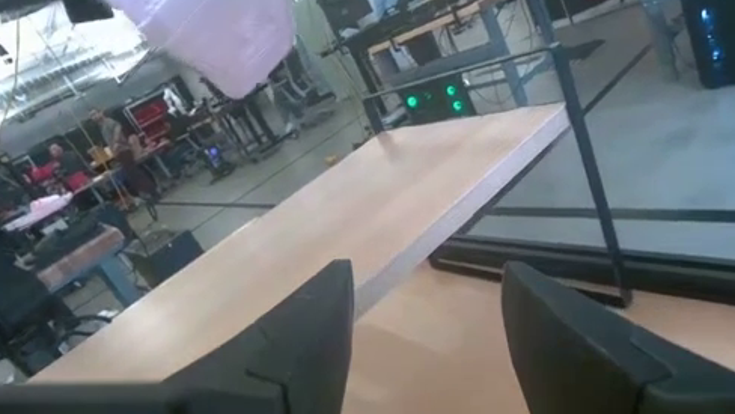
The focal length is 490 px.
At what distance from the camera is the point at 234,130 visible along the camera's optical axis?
5210 millimetres

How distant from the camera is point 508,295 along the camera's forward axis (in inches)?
3.96

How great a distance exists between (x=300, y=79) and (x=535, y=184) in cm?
337.5

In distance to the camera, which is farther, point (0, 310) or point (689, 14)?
point (689, 14)

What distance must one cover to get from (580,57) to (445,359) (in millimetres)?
4368

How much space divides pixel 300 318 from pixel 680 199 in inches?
83.00

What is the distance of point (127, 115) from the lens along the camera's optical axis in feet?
15.411

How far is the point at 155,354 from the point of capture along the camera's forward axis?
25.8cm

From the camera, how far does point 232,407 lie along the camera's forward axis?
0.144ft

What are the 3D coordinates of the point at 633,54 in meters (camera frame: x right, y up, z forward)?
(2.006, 1.148, 3.578)

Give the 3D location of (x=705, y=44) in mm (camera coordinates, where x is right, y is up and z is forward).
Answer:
(1772, 853, 2462)

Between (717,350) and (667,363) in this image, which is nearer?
(667,363)

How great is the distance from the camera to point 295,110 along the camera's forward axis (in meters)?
5.324

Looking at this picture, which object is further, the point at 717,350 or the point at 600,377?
the point at 717,350

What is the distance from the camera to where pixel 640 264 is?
33.3 cm

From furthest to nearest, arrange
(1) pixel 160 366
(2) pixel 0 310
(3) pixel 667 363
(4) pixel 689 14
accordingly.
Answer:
(4) pixel 689 14, (2) pixel 0 310, (1) pixel 160 366, (3) pixel 667 363

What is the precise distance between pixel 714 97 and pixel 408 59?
7.557 ft

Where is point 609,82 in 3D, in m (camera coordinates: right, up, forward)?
(1.687, 0.873, 3.322)

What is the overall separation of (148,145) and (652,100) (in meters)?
4.314

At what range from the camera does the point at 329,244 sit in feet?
0.916

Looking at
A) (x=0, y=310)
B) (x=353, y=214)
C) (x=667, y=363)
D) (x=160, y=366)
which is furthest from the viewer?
(x=0, y=310)

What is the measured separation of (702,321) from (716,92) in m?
2.752

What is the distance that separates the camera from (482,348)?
0.360 meters
